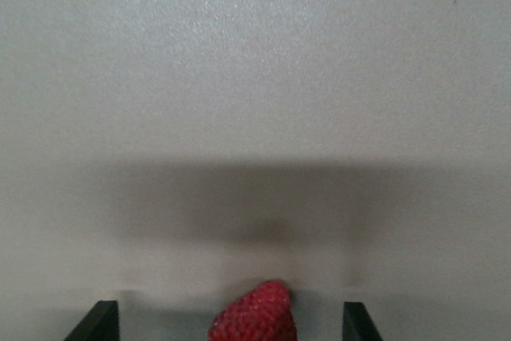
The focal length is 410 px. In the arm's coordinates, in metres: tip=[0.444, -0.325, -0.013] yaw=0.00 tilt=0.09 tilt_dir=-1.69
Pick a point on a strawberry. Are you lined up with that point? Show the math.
Strawberry: at (254, 334)
Spot straight below the gripper: (231, 313)
Offset right in the image ≈ 0.010 m
Offset up in the image ≈ 0.009 m (as if seen from straight overhead; perspective puts the point's pixel below the landing spot)
Image right, in the arm's axes = (cos(yaw), sin(yaw)) = (cos(0.00), sin(0.00)) = (1.000, 0.000)
Image up, in the arm's axes = (-sin(yaw), cos(yaw)) = (0.000, 1.000)
Move = offset right × image right + offset up × image up = 0.010 × (1.000, 0.000) + 0.009 × (0.000, 1.000) = (0.010, 0.009) m
Goal = tip + move = (0.444, -0.325) + (0.010, 0.009) = (0.454, -0.316) m
Distance to move = √(0.010² + 0.009²) = 0.013 m
Lined up (within 0.02 m)? 0.013 < 0.02, so yes
